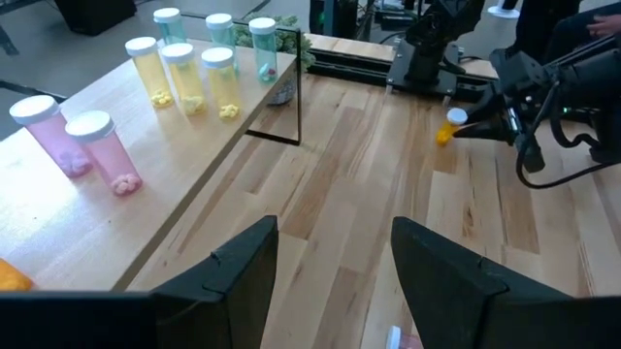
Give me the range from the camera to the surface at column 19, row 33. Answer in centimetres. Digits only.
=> 272.7
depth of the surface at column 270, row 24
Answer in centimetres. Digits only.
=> 31.3
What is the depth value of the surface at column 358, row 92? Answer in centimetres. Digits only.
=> 60.5
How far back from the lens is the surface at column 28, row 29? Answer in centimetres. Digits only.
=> 277.5
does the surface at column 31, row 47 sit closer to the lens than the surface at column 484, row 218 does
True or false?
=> false
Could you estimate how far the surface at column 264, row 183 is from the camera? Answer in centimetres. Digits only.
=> 44.6
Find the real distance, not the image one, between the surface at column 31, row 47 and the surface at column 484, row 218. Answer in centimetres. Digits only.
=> 349.3
